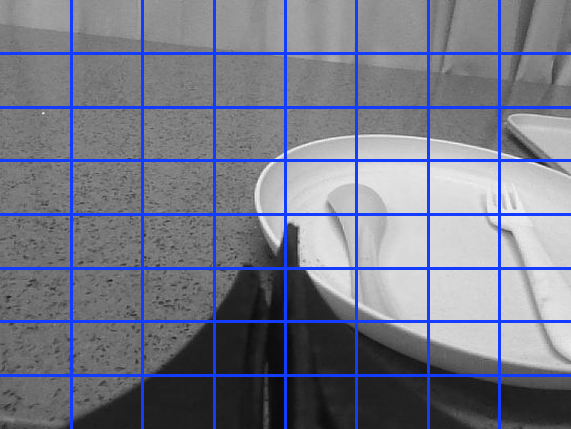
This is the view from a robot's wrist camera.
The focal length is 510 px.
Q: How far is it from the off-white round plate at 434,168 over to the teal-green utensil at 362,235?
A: About 12.3 centimetres.
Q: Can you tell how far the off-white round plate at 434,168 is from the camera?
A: About 37.4 centimetres.
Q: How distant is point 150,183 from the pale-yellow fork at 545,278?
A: About 23.7 centimetres.
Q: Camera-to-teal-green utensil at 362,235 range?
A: About 28.1 centimetres.
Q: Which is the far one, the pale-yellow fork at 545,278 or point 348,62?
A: Point 348,62.
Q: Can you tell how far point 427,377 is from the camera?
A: About 21.2 centimetres.
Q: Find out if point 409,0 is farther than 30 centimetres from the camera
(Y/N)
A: Y.
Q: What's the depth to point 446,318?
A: About 24.5 centimetres.
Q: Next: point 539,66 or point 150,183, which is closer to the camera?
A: Point 150,183.
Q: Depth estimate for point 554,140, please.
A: About 49.5 centimetres.
